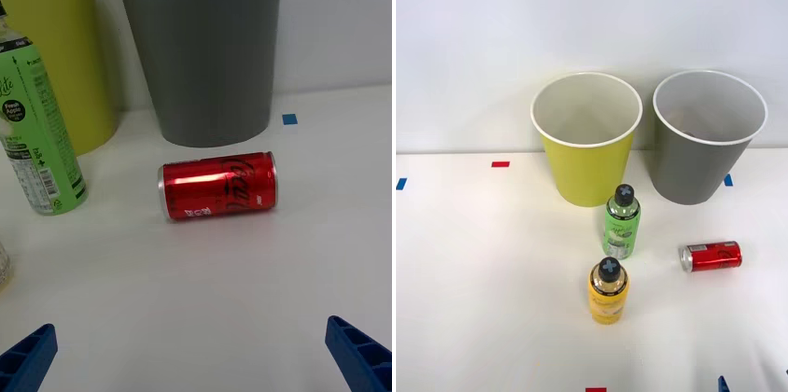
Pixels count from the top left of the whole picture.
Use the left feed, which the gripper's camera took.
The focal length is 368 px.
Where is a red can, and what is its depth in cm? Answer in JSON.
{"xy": [218, 185], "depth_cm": 32.1}
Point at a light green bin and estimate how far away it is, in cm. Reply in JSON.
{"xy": [59, 47], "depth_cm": 42.3}
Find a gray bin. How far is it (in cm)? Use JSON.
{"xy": [202, 38], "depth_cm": 39.1}
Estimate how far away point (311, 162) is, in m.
0.412
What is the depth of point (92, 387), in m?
0.226
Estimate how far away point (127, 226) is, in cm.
35.8
